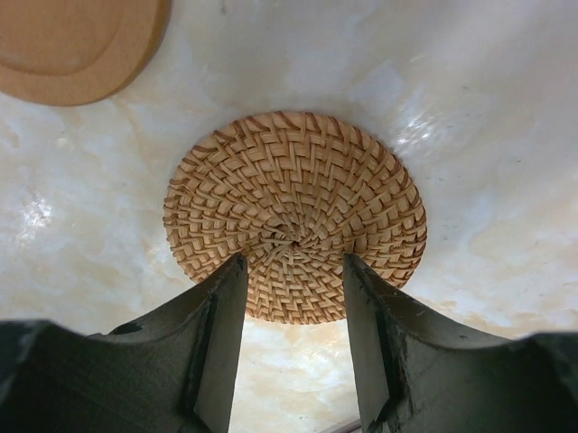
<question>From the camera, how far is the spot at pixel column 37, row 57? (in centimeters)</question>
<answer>11.1 centimeters</answer>
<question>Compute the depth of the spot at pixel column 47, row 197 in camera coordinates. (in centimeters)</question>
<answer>15.0 centimeters</answer>
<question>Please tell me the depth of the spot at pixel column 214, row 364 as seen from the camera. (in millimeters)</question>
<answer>89 millimeters</answer>
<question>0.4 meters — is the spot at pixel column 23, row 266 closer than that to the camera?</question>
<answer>yes</answer>
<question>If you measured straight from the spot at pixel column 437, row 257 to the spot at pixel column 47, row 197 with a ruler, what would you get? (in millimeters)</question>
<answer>171 millimeters</answer>
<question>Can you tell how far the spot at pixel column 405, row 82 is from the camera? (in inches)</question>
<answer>4.4 inches</answer>
